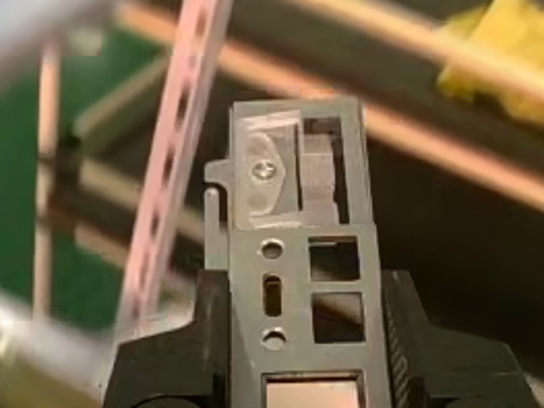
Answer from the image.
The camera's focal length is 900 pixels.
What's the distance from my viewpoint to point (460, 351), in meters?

~0.136 meters

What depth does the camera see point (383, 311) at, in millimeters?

~155 millimeters

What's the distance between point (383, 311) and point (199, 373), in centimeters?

~4.0 centimeters

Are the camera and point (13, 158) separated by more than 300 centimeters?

No

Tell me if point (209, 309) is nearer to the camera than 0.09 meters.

No

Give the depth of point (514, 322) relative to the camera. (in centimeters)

~136.6 centimeters

